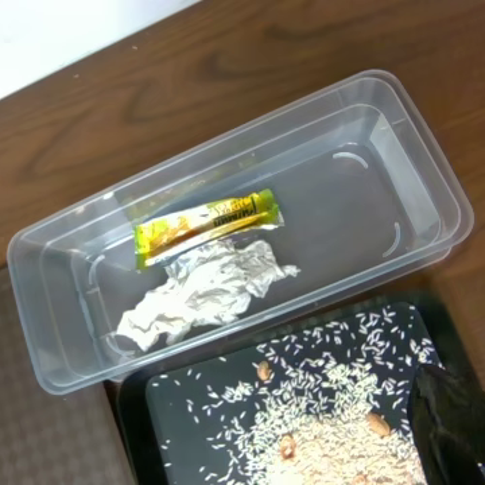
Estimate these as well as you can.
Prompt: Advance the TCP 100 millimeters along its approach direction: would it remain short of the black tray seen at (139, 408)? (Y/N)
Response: Y

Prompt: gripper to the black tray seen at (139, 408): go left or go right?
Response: left

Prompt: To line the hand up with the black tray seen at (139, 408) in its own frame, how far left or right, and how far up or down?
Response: 46 millimeters to the left, 236 millimeters down

